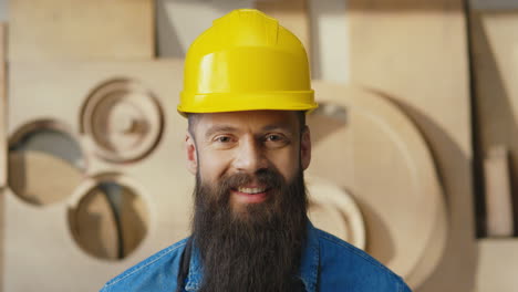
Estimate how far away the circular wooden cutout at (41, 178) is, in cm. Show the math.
Edges: (7, 178), (83, 178)
Real size ≈ 27.2 cm
Size in the image = 83 − 7 = 76 px
Focal length ≈ 580 px
Depth = focal length × real size ÷ size in the image = 580 × 27.2 ÷ 76 = 207.6 cm
